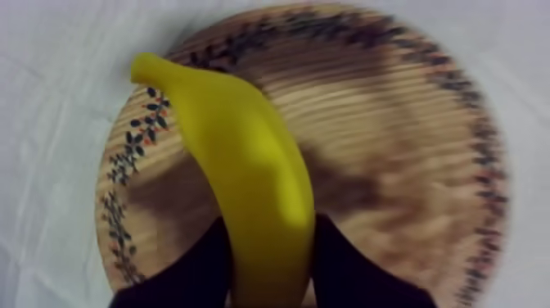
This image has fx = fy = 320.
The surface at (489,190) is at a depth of 0.197 metres.
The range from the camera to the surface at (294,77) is 0.193 metres.
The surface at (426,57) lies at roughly 0.189 metres from the camera.
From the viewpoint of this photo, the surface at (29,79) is 0.193 metres away.
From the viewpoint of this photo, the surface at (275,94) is 0.195 metres away.
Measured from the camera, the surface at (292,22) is 0.186 metres away.
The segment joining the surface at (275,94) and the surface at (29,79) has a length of 0.204 metres.
